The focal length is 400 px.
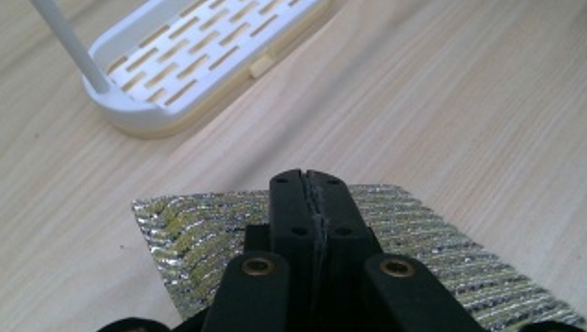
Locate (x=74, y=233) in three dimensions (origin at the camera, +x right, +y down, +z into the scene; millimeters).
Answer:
(-110, 34, 194)

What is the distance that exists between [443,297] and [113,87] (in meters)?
0.189

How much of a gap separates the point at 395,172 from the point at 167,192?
117 millimetres

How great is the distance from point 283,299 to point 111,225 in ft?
0.523

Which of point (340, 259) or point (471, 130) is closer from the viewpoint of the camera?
point (340, 259)

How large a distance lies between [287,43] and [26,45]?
166 millimetres

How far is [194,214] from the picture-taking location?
137 millimetres

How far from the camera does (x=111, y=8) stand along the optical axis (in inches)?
10.25

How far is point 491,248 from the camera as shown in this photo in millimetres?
186

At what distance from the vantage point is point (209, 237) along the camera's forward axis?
12.2 cm

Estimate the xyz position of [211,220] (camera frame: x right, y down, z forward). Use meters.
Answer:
(-0.028, 0.018, 0.133)

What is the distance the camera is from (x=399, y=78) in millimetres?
231

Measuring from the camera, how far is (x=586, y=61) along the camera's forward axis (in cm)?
23.3

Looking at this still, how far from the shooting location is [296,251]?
0.083 metres

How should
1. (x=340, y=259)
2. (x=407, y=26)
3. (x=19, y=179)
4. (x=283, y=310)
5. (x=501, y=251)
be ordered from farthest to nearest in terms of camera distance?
(x=407, y=26) → (x=19, y=179) → (x=501, y=251) → (x=340, y=259) → (x=283, y=310)

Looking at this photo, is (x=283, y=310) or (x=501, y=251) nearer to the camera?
(x=283, y=310)

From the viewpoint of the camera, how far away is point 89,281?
7.21 inches

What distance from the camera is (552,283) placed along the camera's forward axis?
0.180 meters

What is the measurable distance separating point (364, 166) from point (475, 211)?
56 mm

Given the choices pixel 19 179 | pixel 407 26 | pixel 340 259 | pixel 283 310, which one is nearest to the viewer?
pixel 283 310

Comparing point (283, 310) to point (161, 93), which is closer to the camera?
point (283, 310)

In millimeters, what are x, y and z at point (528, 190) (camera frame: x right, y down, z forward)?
(113, 12, 198)

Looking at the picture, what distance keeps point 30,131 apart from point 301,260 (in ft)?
0.682
